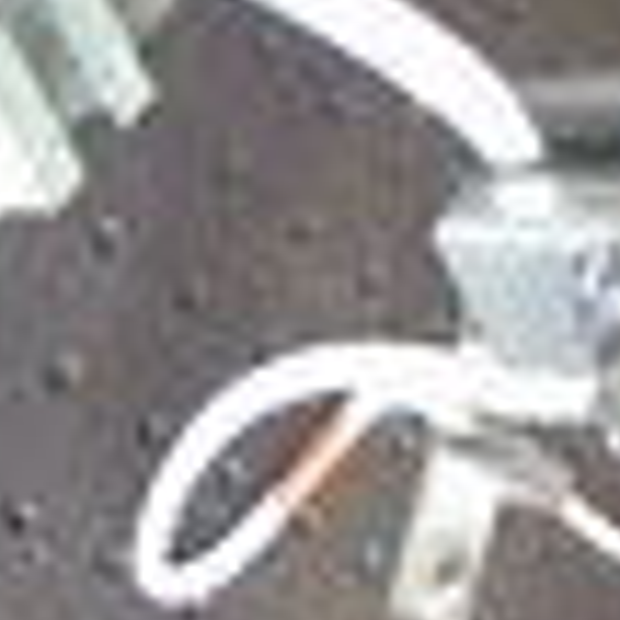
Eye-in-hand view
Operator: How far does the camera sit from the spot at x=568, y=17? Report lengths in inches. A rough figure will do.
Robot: Around 14 inches
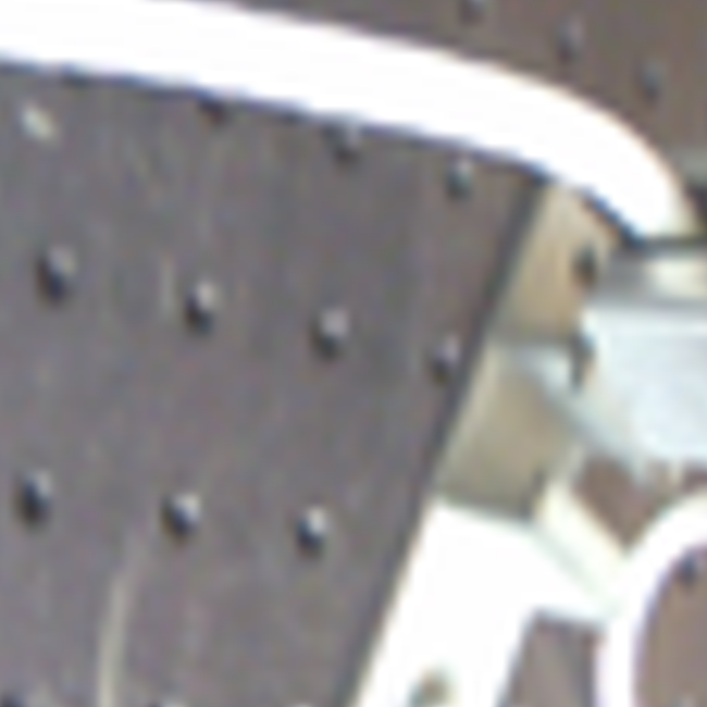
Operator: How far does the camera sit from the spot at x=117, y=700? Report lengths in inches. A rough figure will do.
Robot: Around 8 inches
